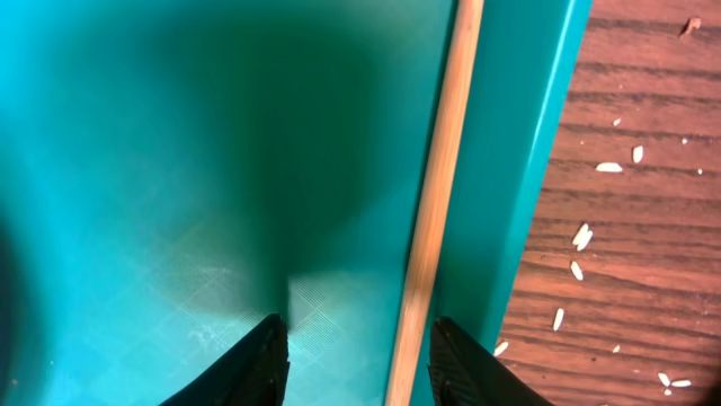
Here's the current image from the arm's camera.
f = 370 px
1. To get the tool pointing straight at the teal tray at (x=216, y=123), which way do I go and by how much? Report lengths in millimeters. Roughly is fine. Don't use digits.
Thirty-two millimetres left; fifty-three millimetres up
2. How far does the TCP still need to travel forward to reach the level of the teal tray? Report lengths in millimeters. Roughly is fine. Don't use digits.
Eleven millimetres
